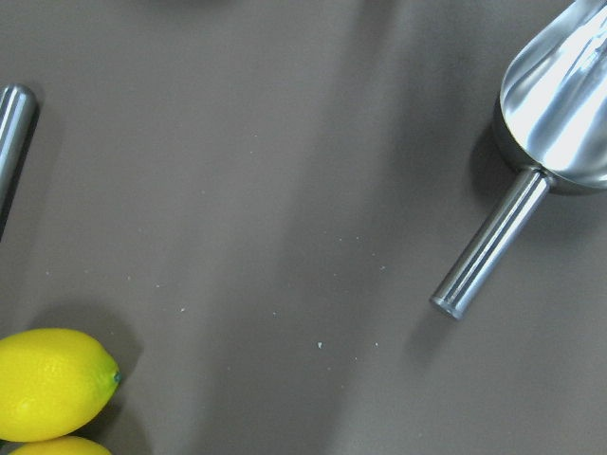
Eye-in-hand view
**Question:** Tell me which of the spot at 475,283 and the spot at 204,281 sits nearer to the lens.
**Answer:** spot at 475,283

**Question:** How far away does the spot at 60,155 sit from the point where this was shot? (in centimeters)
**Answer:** 32.8

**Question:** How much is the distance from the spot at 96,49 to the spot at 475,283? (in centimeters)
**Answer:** 31.5

